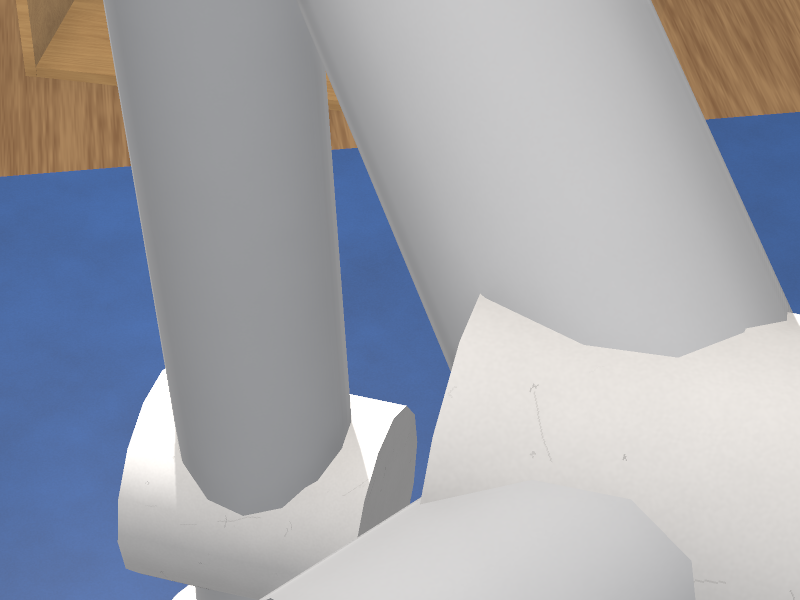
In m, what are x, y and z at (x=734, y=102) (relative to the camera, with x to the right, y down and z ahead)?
(0.376, -0.222, 2.374)

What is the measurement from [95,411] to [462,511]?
22.29 inches

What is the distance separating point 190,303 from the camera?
1.862 feet

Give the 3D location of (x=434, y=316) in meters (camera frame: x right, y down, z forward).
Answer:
(0.005, 0.003, 0.336)

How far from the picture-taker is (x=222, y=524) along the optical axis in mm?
632

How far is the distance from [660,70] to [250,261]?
0.238m

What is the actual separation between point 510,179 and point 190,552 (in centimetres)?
34.6

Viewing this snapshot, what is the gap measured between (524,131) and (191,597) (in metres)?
0.439

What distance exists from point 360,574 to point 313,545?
336 mm

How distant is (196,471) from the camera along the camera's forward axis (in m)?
0.628

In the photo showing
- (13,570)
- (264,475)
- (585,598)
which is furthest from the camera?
(13,570)

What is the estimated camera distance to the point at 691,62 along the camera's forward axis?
243.6 cm

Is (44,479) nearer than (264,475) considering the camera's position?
No

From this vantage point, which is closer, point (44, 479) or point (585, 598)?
point (585, 598)

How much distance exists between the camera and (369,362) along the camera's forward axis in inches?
34.39

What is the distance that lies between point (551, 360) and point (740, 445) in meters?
0.030

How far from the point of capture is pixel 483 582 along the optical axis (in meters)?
0.288

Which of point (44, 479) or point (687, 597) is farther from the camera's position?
point (44, 479)

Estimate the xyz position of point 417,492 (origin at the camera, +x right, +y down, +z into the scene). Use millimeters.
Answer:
(7, 74, 816)

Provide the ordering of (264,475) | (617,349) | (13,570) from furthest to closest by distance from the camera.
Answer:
(13,570), (264,475), (617,349)

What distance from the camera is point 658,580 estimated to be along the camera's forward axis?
0.966 ft

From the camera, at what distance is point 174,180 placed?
21.03 inches

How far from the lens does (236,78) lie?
1.662 feet
